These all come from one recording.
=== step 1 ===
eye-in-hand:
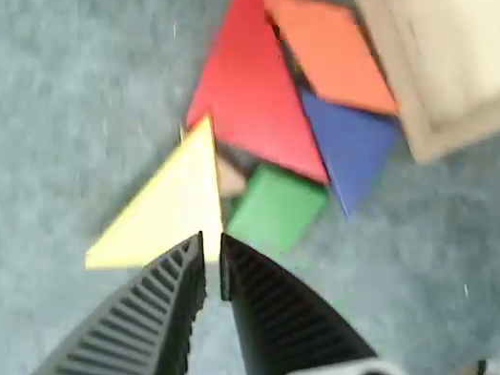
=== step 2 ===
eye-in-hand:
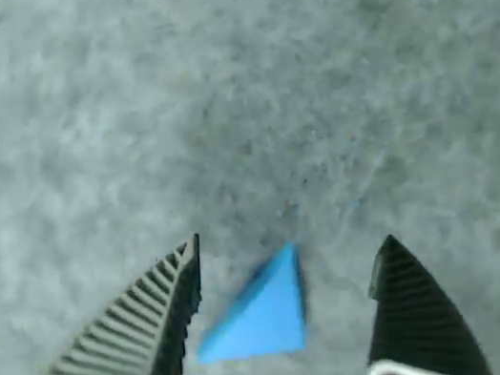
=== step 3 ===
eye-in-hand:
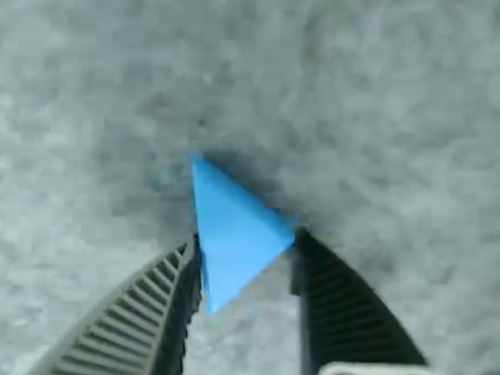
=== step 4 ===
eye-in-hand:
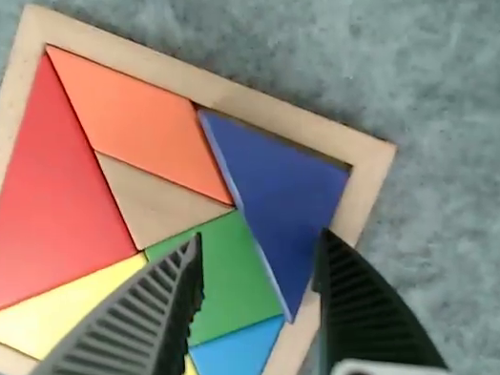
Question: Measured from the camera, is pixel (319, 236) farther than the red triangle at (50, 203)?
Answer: No

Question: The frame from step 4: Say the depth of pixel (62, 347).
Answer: 8.4 cm

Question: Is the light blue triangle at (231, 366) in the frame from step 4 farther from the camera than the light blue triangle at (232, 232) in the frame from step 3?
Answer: Yes

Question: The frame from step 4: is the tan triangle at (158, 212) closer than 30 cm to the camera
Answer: Yes

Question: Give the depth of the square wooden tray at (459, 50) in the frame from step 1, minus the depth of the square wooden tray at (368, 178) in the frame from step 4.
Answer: 5.0 cm

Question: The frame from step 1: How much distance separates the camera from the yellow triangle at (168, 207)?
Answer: 20.4 cm

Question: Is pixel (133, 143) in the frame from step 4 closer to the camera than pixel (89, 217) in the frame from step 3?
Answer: No

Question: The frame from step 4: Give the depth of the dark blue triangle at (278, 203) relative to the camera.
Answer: 13.3 cm

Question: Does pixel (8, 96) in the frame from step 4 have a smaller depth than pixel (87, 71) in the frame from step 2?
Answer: No

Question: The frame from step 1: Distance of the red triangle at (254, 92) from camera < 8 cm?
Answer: No

